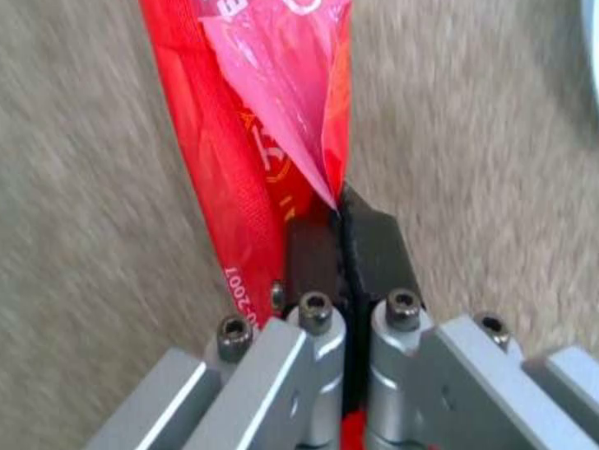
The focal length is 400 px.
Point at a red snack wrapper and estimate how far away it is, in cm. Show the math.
Pixel: (286, 57)
Edge pixels: (172, 122), (350, 73)
Size in pixels = √((350 − 172)² + (122 − 73)²) = 185 px
Real size ≈ 6.0 cm
Distance = focal length × real size / size in pixels = 400 × 6.0 / 185 = 13.0 cm
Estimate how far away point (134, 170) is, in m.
0.157
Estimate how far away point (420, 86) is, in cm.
17.3
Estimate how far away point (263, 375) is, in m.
0.072
